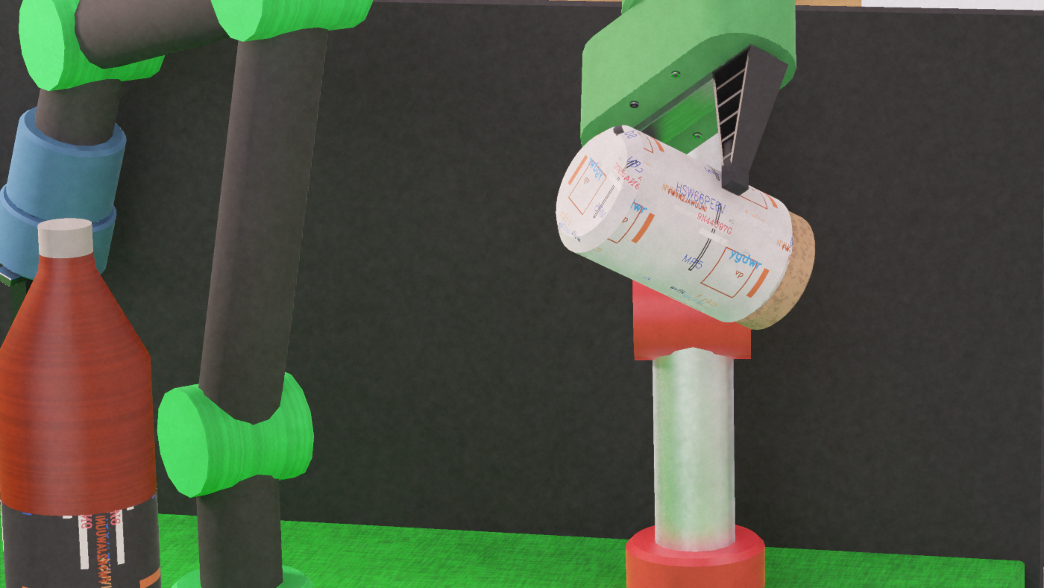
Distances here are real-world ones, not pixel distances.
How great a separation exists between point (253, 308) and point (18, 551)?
0.238 meters

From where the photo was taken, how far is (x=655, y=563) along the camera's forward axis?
247.1 centimetres

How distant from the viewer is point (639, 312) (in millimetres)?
2436

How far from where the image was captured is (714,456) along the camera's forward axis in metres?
2.467

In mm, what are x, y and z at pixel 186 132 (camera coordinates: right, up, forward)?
(-226, 109, 2633)

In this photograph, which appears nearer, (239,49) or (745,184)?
(745,184)

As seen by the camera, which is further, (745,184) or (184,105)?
(184,105)

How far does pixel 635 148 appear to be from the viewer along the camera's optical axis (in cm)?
196.4

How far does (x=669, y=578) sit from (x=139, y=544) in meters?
0.412

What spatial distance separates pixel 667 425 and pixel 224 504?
285mm

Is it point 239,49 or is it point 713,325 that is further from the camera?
point 713,325

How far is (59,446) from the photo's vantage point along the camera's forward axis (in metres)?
2.165

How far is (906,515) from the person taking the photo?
257.1cm

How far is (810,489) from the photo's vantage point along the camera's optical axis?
101.69 inches

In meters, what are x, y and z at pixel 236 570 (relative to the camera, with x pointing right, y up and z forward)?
(-0.176, -0.170, 2.412)

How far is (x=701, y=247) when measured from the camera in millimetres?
1977

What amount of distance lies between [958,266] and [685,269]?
1.889 feet
